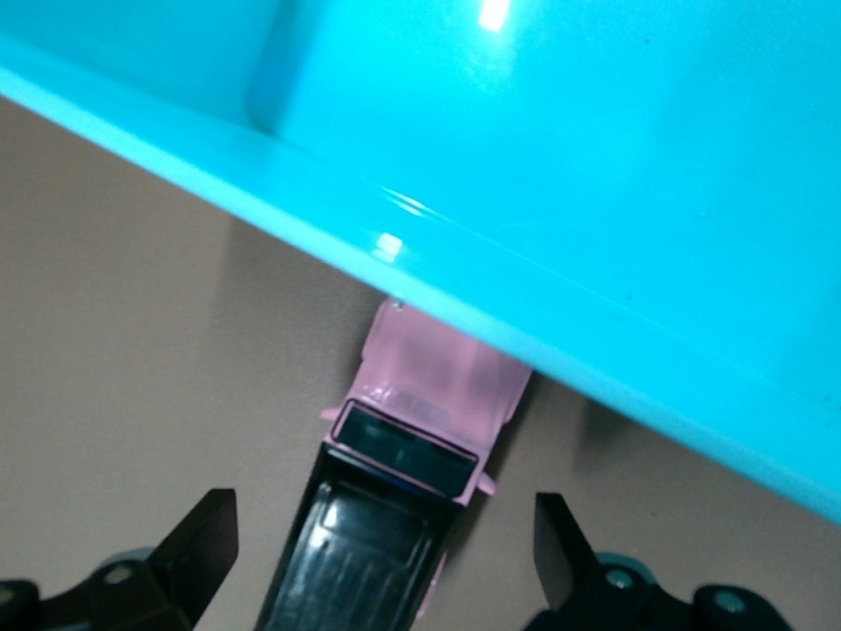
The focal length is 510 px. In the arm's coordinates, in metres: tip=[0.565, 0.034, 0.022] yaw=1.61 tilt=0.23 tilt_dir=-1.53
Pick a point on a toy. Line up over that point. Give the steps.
Toy: pixel (406, 459)
Going straight down, the gripper lands at: (390, 502)
Offset right in the image ≈ 0.009 m
Offset up in the image ≈ 0.021 m
Image right, in the arm's axes = (cos(yaw), sin(yaw)) = (cos(1.61), sin(1.61)) = (-0.039, 0.999)
Image up, in the arm's axes = (-sin(yaw), cos(yaw)) = (-0.999, -0.039)
Move = offset right · image right + offset up · image up = 0.009 · (-0.039, 0.999) + 0.021 · (-0.999, -0.039) = (-0.021, 0.008) m
Target = tip + move = (0.565, 0.034) + (-0.021, 0.008) = (0.544, 0.042) m
Length of the move = √((-0.021)² + 0.008²) = 0.022 m
Lined up already (within 0.02 m)? 0.022 ≥ 0.02, so no
